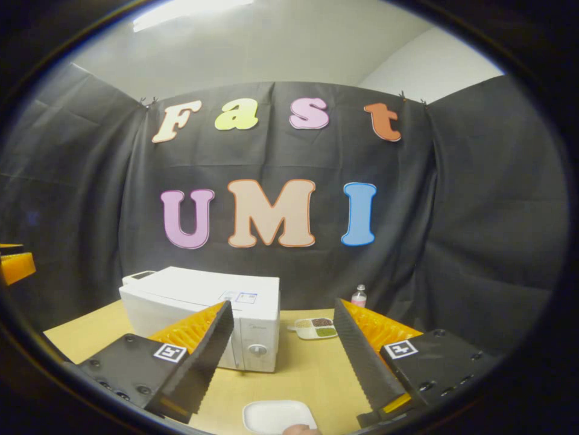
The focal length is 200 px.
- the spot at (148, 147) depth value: 73 cm
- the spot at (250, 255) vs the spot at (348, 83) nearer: the spot at (250, 255)
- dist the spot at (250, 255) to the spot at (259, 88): 98 cm
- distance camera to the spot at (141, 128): 71 cm
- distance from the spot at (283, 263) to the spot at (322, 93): 102 cm
